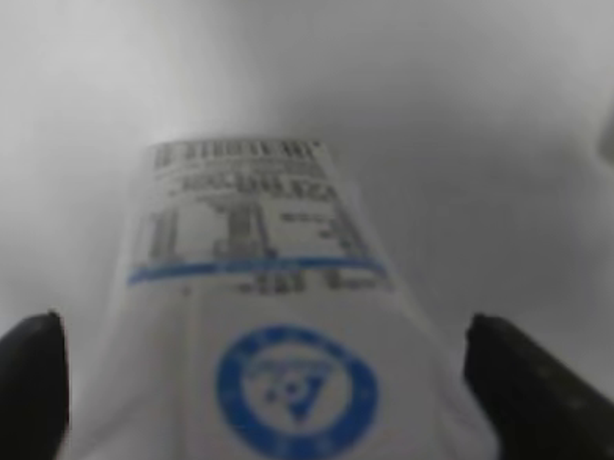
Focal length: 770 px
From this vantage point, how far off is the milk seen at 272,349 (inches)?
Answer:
3.0 inches
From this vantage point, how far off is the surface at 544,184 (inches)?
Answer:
7.0 inches
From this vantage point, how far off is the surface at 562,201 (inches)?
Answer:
7.1 inches
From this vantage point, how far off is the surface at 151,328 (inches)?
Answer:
3.2 inches
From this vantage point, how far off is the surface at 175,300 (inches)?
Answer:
3.3 inches
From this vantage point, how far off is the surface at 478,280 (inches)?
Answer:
7.2 inches
